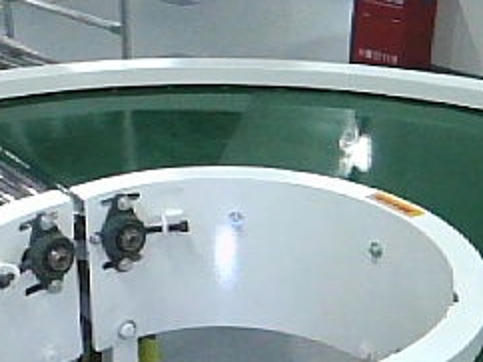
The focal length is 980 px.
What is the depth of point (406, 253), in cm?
117.9
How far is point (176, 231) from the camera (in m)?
1.316
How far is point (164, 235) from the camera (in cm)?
131.9
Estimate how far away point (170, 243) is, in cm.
132.8
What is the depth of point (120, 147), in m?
1.525
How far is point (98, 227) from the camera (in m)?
1.265
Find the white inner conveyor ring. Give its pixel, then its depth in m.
(138, 323), 1.361 m
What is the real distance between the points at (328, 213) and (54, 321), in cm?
38.1
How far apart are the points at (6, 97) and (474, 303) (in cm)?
100.1
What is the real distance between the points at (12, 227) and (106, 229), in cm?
13.6
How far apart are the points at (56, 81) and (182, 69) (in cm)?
22.7
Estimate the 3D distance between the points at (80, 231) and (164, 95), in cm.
61.7
